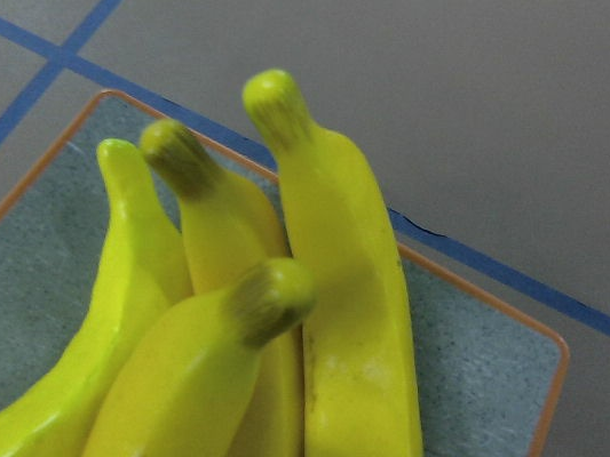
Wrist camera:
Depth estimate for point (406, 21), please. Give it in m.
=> 0.333 m or so.
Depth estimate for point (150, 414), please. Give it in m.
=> 0.115 m or so.
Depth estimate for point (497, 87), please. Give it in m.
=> 0.324 m or so.
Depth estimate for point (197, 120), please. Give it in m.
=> 0.286 m or so.
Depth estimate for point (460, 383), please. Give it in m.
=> 0.196 m or so.
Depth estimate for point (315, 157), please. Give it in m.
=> 0.147 m or so.
